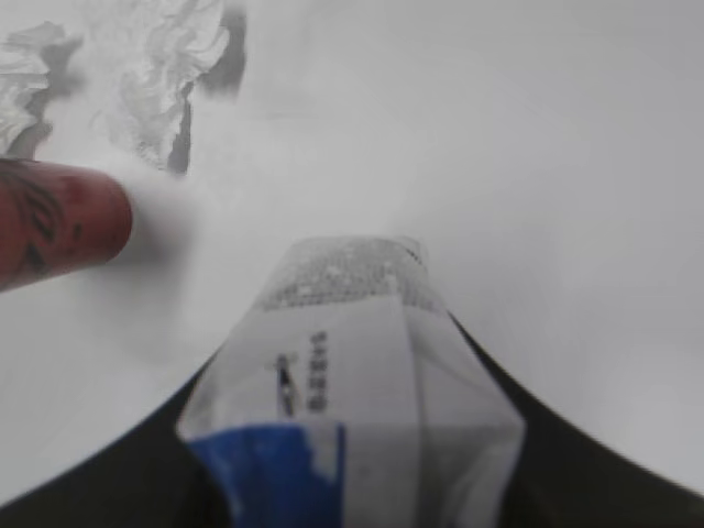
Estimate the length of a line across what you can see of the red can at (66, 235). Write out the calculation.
True size ≈ 4.9 cm
Endpoints: (66, 166), (66, 273)
Apparent size = 273 − 166 = 107 px
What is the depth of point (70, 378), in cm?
30.9
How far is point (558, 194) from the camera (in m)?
0.319
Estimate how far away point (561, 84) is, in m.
0.314
